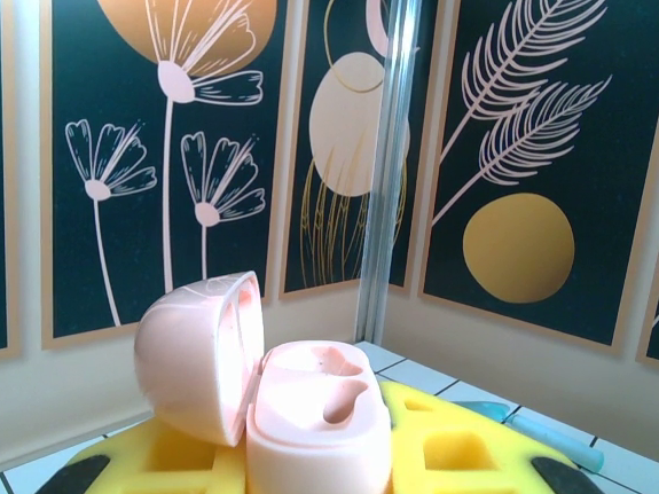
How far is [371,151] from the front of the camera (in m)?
0.862

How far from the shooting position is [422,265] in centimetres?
85.9

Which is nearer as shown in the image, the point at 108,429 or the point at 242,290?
the point at 242,290

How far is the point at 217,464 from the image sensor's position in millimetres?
64

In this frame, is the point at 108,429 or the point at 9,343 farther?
the point at 108,429

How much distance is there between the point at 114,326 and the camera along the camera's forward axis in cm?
53.7

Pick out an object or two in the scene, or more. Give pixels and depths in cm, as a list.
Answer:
- case (321, 422): 7.0 cm

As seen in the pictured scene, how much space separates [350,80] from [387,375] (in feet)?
1.636

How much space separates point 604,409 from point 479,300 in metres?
0.235

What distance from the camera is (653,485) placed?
535 millimetres

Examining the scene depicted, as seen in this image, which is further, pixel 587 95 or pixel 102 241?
pixel 587 95

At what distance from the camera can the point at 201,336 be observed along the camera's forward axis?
0.213 feet

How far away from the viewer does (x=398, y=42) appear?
0.833 m

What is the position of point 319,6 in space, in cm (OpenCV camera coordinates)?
(-1.6, -37.1, 69.0)

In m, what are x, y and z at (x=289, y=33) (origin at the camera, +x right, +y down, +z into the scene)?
(-0.059, -0.313, 0.657)

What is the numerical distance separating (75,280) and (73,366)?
102 mm

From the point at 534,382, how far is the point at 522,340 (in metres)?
0.067

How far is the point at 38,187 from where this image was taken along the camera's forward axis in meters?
0.448
